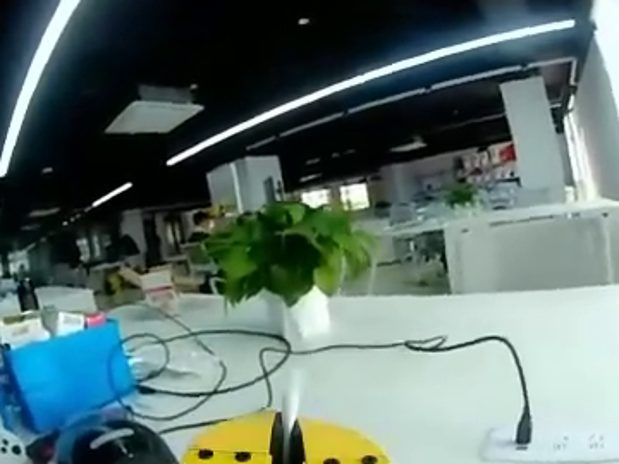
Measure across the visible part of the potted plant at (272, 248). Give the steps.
Actual size: about 24.8 cm
Edges: (233, 223), (336, 288)
Size in pixels = sqrt((336 - 233)^2 + (288 - 223)^2) = 122 px
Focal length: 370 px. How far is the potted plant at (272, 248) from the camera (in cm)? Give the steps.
Distance = focal length * actual size / size in pixels = 370 * 24.8 / 122 = 75.2 cm
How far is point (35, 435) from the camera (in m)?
0.40
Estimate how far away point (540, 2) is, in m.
2.33
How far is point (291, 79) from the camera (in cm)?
378.9
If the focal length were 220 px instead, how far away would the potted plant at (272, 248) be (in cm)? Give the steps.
Distance = focal length * actual size / size in pixels = 220 * 24.8 / 122 = 44.7 cm
